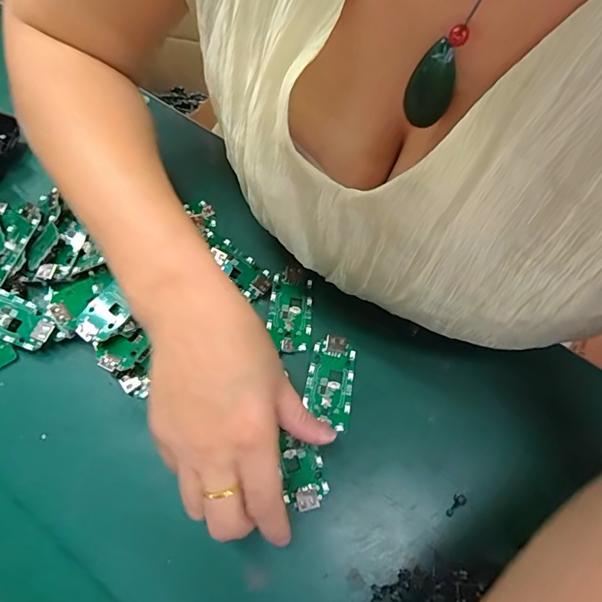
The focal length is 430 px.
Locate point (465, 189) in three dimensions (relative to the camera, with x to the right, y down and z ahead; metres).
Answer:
(0.058, -0.039, 0.156)

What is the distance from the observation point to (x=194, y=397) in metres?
0.205

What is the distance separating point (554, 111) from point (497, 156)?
0.019 meters

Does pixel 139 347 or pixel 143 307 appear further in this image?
pixel 139 347

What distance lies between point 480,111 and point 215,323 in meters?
0.139

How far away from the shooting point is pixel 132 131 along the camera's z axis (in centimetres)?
24.6

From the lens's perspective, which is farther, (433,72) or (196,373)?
(196,373)

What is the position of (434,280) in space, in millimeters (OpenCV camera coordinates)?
(60, -9, 196)

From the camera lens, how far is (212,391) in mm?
203

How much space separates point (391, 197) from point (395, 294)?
6.2 centimetres

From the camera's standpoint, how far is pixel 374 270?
0.207 meters

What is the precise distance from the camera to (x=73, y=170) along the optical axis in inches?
9.29

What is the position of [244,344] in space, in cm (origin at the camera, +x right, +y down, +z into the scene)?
(-2.8, 2.1, 21.1)

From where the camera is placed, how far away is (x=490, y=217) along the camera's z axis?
163 mm

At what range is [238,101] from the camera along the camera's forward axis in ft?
0.655

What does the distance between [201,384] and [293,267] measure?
0.140 m

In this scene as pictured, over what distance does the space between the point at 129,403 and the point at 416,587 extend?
0.673 feet

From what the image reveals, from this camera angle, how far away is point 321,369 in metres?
0.294

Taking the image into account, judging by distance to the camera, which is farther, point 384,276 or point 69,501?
point 69,501

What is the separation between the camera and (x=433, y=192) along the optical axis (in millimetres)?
159

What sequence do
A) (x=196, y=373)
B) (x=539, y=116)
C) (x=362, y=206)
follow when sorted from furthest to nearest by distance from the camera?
(x=196, y=373), (x=362, y=206), (x=539, y=116)

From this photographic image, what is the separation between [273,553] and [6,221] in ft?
0.997

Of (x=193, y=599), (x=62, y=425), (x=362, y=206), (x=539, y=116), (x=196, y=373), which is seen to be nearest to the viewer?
(x=539, y=116)
